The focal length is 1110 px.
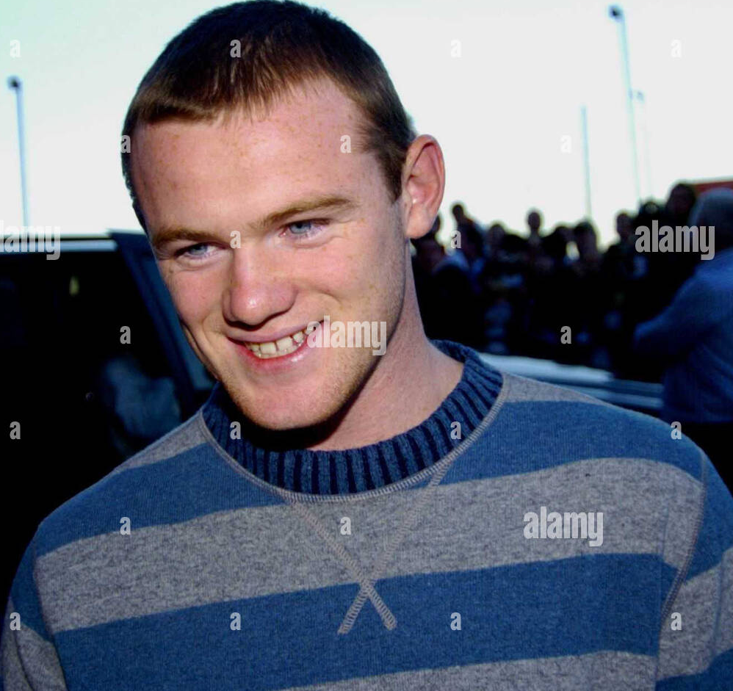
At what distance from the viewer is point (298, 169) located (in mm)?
1623

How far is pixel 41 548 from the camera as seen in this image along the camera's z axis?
176cm

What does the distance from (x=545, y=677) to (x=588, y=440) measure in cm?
39

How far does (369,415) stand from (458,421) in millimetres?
146

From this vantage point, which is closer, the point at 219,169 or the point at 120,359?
the point at 219,169

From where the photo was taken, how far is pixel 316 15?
1.83 meters

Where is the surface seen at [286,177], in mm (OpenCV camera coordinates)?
(-117, -244, 1610)

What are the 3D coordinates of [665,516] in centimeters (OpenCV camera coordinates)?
(45, 26, 166)

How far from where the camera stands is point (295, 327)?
1678 millimetres

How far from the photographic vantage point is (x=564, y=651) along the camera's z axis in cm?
159

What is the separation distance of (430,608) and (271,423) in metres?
0.36

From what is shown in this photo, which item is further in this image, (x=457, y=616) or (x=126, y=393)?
(x=126, y=393)

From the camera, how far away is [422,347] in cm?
190

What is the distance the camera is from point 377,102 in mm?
1773

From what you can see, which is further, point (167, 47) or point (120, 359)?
point (120, 359)

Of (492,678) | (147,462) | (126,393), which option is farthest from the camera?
(126,393)

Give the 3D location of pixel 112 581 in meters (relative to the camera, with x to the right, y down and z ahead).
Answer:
(-0.39, 0.36, 1.70)

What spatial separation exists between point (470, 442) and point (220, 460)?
1.33 ft

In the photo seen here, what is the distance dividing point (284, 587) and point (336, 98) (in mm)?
747

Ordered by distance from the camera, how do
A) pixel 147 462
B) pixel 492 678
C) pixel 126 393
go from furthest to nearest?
pixel 126 393
pixel 147 462
pixel 492 678

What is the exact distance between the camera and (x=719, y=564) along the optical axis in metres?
1.66

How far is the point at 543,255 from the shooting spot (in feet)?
43.5

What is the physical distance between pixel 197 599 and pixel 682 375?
466cm
